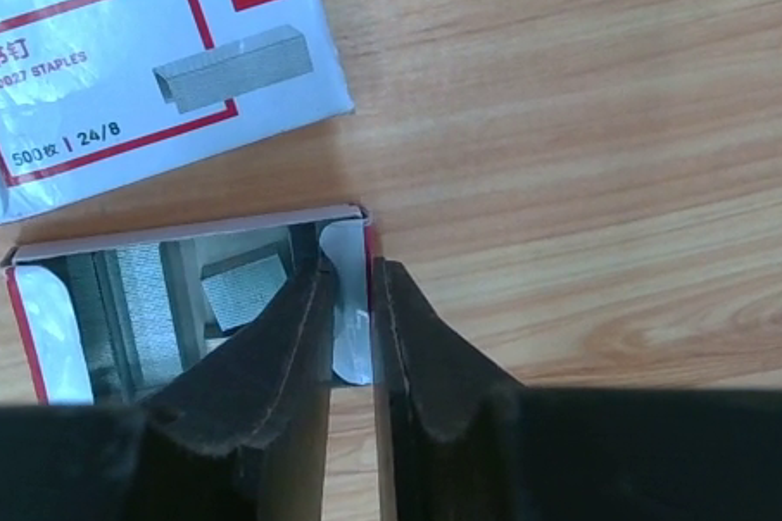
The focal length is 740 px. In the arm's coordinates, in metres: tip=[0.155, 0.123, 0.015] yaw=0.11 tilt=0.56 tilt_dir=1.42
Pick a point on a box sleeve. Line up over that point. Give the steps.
Box sleeve: pixel (130, 52)
Where the gripper would land: (320, 268)
Error right in the image ≈ -0.032 m
Error up in the image ≈ 0.049 m
Image right, in the arm's axes = (cos(yaw), sin(yaw)) = (cos(0.11), sin(0.11)) = (0.994, 0.110)
Image up, in the arm's axes = (-sin(yaw), cos(yaw)) = (-0.110, 0.994)
Move = error right · image right + error up · image up = -0.032 · (0.994, 0.110) + 0.049 · (-0.110, 0.994) = (-0.037, 0.045) m
Target = tip + move = (0.155, 0.123) + (-0.037, 0.045) = (0.118, 0.168) m
Distance to move = √((-0.037)² + 0.045²) = 0.058 m
Lined up already (within 0.02 m)? 0.058 ≥ 0.02, so no
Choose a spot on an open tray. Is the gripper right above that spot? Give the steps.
Open tray: pixel (49, 320)
Where the gripper would land: (320, 268)
Error right in the image ≈ -0.053 m
Error up in the image ≈ -0.001 m
Image right, in the arm's axes = (cos(yaw), sin(yaw)) = (cos(0.11), sin(0.11)) = (0.994, 0.110)
Image up, in the arm's axes = (-sin(yaw), cos(yaw)) = (-0.110, 0.994)
Move = error right · image right + error up · image up = -0.053 · (0.994, 0.110) + (-0.001) · (-0.110, 0.994) = (-0.053, -0.007) m
Target = tip + move = (0.155, 0.123) + (-0.053, -0.007) = (0.102, 0.116) m
Distance to move = √((-0.053)² + (-0.007)²) = 0.053 m
Lined up (within 0.02 m)? 0.053 ≥ 0.02, so no
